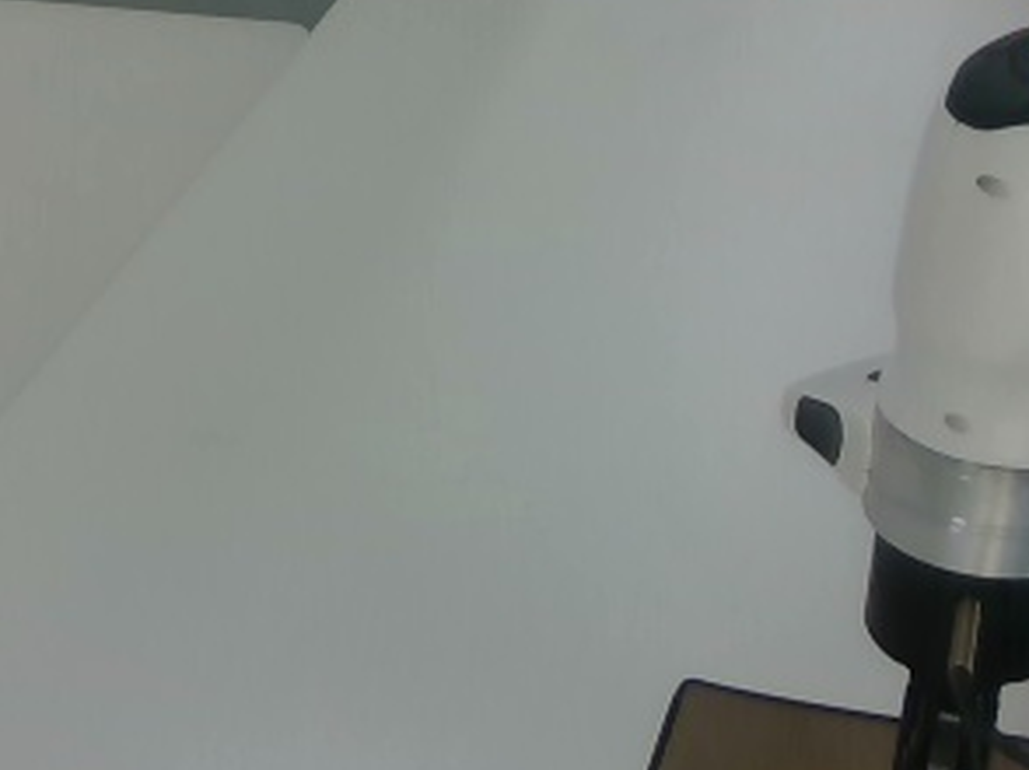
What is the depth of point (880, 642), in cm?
80.4
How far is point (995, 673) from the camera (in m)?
0.780
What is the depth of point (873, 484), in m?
0.775
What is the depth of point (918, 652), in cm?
78.8
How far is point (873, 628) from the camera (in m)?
0.808
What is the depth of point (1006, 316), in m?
0.692
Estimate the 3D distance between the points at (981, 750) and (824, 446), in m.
0.131
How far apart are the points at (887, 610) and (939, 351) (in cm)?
12.0
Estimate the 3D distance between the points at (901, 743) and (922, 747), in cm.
2.1
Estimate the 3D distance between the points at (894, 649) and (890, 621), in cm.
1.2
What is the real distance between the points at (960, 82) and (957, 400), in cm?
10.6
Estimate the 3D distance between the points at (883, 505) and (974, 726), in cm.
9.5
